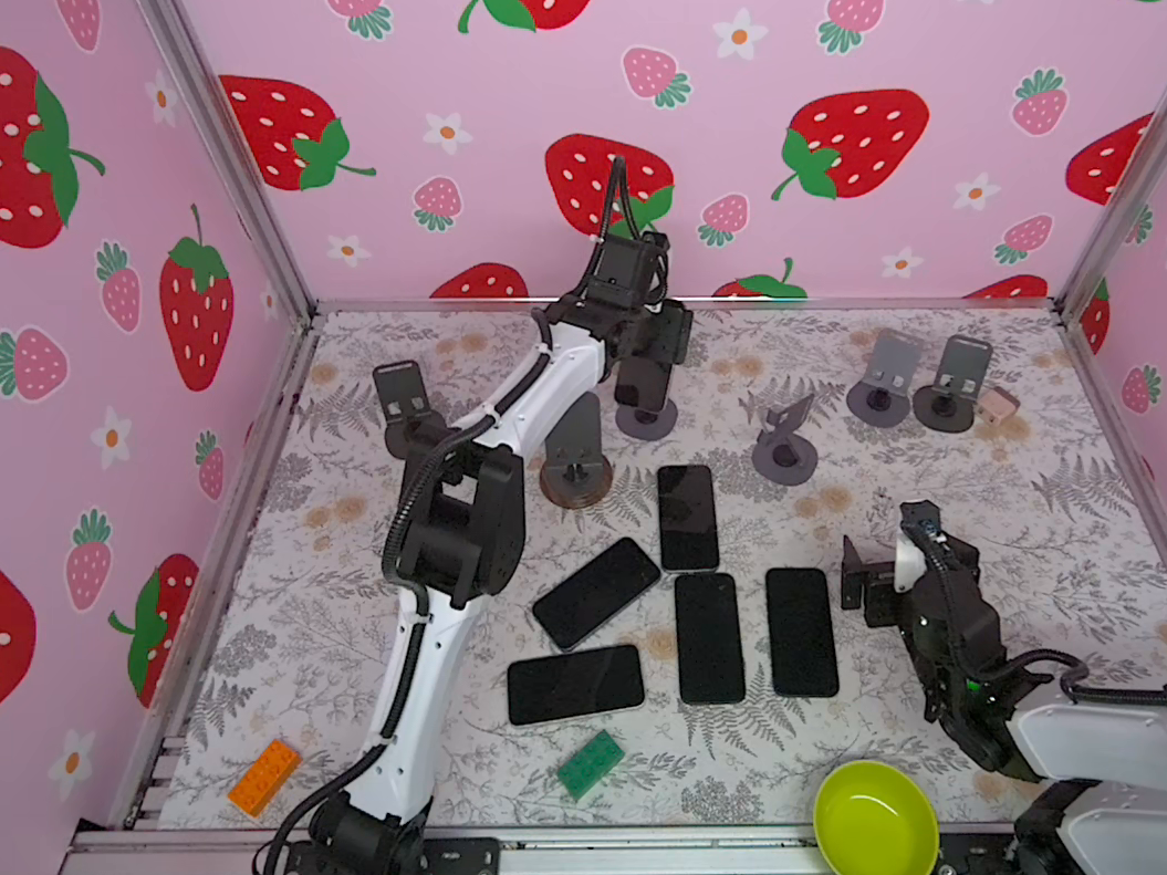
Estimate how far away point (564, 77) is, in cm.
98.6
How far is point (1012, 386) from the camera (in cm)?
114.0
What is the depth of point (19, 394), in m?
0.710
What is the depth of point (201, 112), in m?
0.974
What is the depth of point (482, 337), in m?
1.203
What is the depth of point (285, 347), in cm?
124.3
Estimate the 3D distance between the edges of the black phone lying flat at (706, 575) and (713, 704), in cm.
14.2
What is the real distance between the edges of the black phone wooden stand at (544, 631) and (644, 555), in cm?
14.2
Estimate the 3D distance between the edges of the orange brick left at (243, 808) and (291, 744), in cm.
6.8
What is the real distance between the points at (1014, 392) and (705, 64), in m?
0.615
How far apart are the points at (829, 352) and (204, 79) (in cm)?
88.2
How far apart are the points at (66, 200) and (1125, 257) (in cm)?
130.2
